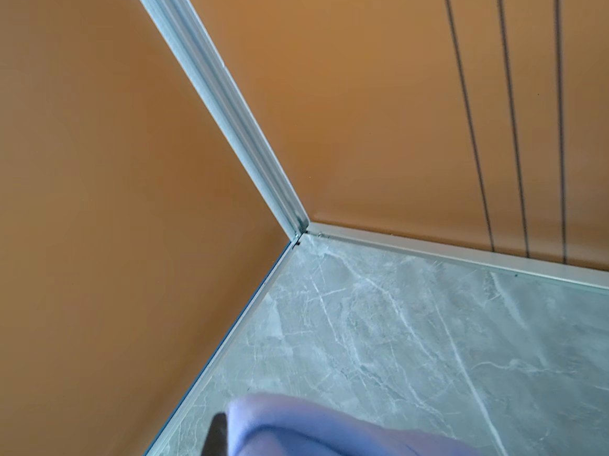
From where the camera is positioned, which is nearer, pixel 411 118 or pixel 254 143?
pixel 411 118

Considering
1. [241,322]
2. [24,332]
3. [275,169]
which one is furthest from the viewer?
[275,169]

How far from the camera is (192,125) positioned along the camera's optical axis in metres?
0.54

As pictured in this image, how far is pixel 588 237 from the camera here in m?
0.45

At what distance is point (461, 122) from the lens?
421 mm

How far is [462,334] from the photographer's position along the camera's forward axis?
45.4 cm

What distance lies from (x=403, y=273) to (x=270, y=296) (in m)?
0.22

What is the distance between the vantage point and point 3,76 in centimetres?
34.7

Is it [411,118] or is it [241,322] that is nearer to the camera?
[411,118]

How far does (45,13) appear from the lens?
14.59 inches

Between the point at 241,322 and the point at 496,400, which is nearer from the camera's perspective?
the point at 496,400

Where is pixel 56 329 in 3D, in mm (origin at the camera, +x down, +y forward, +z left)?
(130, 425, 337)

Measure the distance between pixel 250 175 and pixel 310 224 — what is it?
6.27 inches

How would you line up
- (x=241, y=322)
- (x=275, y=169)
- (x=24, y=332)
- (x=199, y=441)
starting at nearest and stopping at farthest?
(x=24, y=332)
(x=199, y=441)
(x=241, y=322)
(x=275, y=169)

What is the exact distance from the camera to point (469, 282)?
49.6 cm

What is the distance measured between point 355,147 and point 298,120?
9.3 centimetres

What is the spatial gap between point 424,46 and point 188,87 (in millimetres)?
333

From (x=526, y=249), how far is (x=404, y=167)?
17.6 cm

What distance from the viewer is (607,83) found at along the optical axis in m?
0.34

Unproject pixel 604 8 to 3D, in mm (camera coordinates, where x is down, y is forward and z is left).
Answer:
(-149, 304, -211)

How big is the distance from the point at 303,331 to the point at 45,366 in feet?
1.21

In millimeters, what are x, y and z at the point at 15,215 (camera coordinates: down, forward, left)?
(-14, 373, 352)

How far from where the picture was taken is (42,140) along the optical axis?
0.39m
